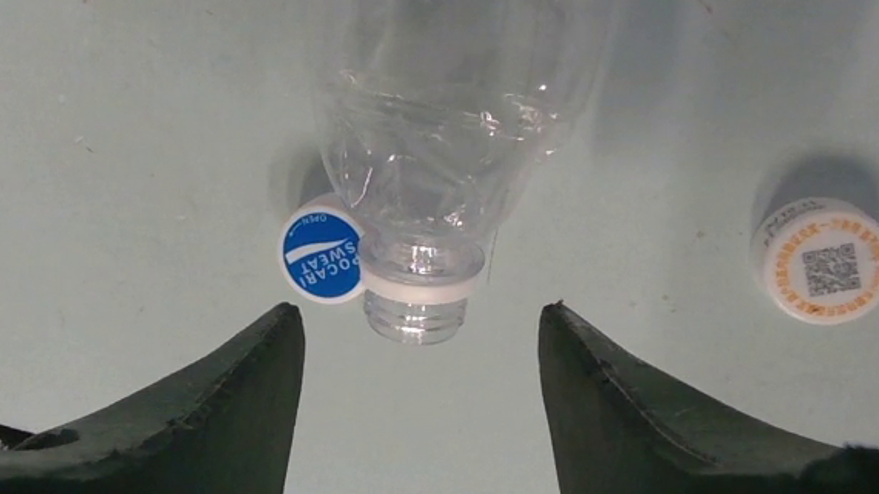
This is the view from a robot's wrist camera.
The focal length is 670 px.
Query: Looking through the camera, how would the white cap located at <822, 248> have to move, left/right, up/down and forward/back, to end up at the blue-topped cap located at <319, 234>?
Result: left by 4.9 inches / up by 0.1 inches / forward by 1.1 inches
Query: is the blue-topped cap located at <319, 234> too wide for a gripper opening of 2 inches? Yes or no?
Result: no
